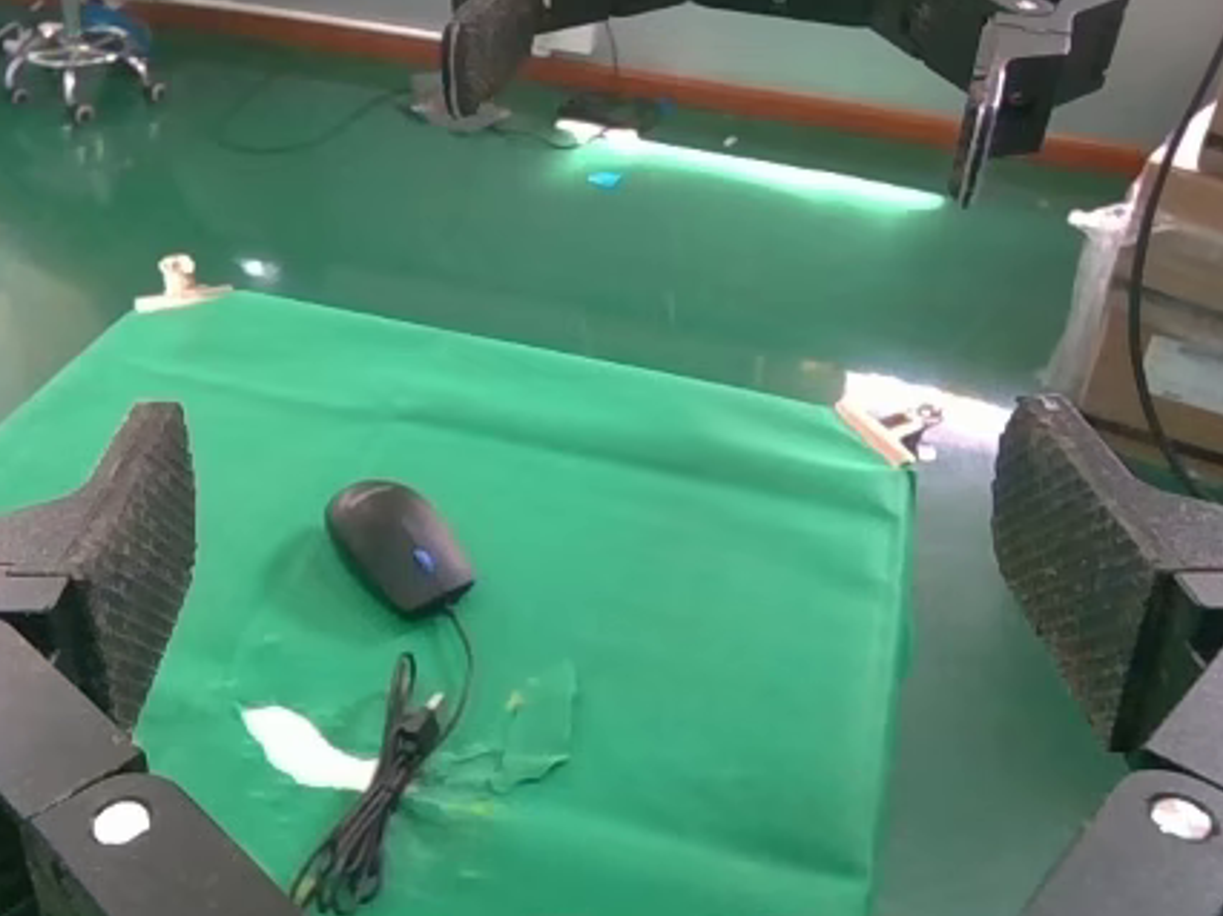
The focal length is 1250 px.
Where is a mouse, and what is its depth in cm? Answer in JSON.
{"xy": [394, 541], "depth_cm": 72.0}
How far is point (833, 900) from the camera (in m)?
0.567
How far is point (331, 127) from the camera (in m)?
3.264
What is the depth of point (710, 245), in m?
2.723
